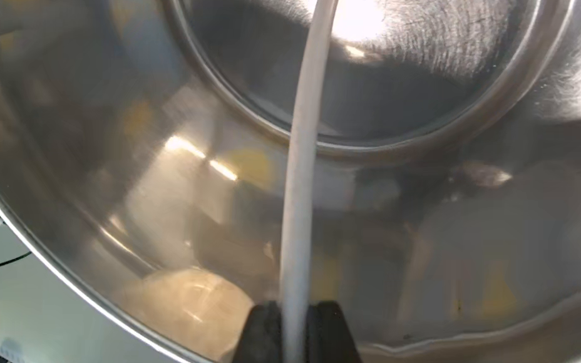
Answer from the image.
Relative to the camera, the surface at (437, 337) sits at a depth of 19 cm.
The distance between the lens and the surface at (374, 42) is 27 cm.
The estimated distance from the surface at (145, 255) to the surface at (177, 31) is 15 cm.
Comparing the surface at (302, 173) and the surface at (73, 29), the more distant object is the surface at (73, 29).
